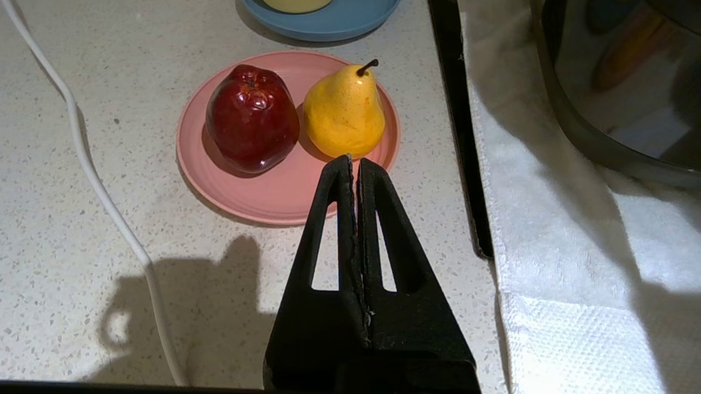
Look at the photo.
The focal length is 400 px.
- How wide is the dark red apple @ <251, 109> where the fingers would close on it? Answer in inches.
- 2.6 inches
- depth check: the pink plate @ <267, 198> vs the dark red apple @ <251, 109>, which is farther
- the pink plate
